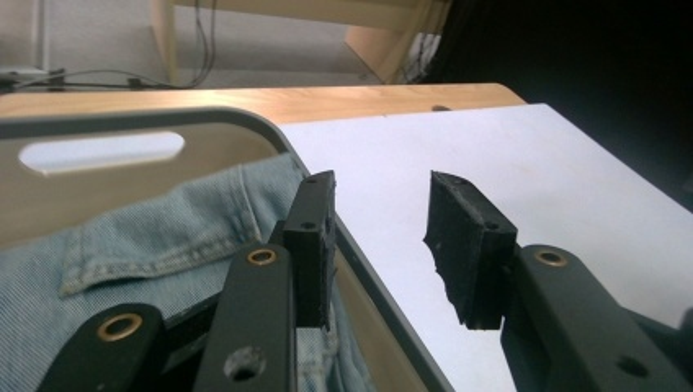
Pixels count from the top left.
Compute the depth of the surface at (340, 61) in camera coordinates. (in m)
about 2.129 meters
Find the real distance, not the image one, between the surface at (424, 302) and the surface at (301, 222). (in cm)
about 23.2 centimeters
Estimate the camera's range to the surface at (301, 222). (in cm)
about 7.9 centimeters
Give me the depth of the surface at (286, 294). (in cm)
about 6.1 centimeters
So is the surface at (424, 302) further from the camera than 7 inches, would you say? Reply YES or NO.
YES
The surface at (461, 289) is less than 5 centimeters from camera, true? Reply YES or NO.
NO
